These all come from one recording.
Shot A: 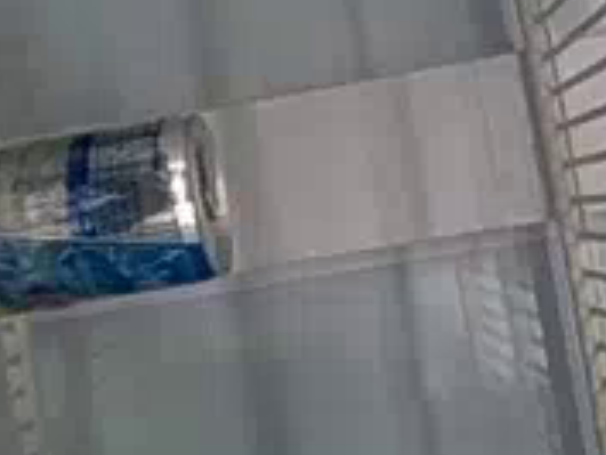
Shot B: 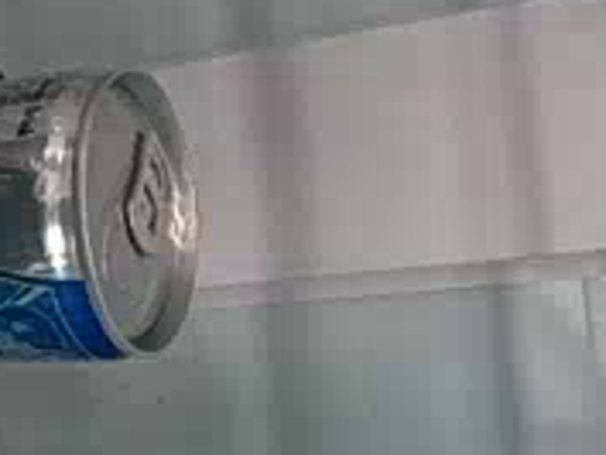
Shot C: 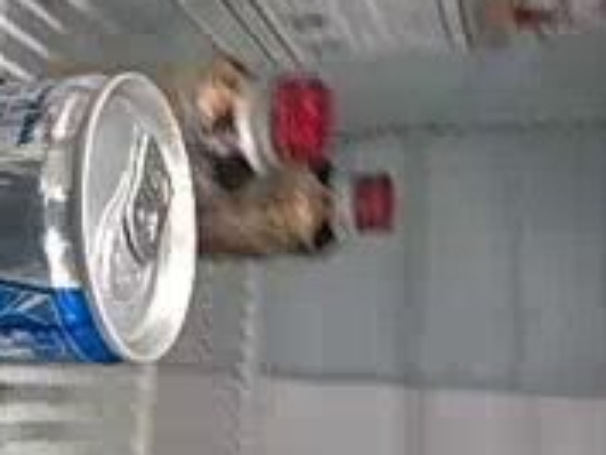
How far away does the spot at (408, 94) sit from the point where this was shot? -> ~51 centimeters
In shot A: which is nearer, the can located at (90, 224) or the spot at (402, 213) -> The can located at (90, 224)
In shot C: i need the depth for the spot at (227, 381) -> ~59 centimeters
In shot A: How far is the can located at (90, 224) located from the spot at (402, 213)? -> ~19 centimeters
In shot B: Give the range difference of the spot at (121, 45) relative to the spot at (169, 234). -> ~15 centimeters
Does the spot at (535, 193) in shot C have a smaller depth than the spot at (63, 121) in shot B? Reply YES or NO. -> NO
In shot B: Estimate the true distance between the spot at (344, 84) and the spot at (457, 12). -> ~5 centimeters
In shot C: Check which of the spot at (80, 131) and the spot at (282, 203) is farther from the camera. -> The spot at (282, 203)
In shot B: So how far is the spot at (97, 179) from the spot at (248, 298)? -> ~17 centimeters
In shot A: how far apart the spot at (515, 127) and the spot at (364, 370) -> ~14 centimeters
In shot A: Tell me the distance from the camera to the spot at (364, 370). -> ~39 centimeters
